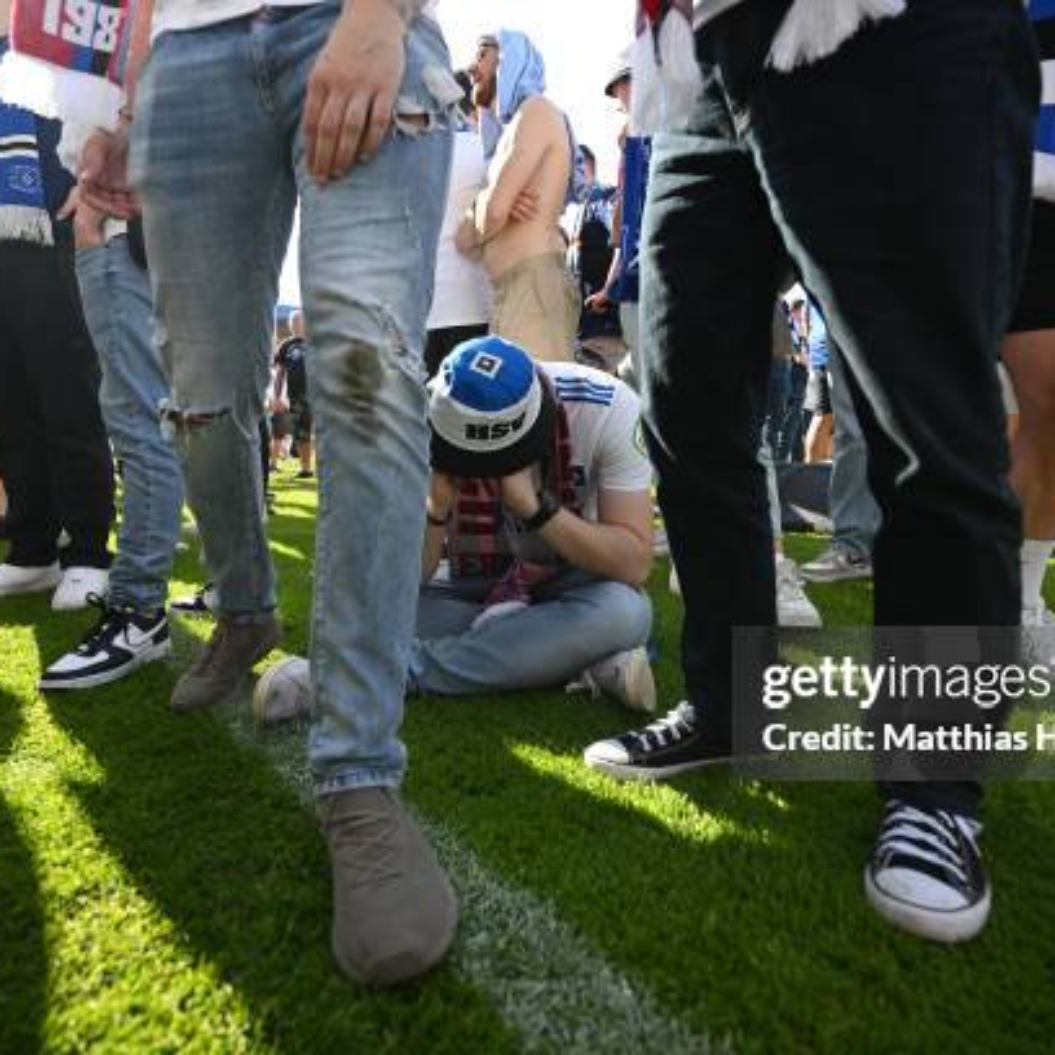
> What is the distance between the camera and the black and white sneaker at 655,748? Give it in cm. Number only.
167.8
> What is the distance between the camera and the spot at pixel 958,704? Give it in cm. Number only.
138.1
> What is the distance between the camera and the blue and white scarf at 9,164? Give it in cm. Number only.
269.6
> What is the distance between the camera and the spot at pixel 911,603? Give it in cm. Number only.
138.2
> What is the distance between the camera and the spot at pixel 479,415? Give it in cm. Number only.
178.4
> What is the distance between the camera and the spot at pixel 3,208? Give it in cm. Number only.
268.8
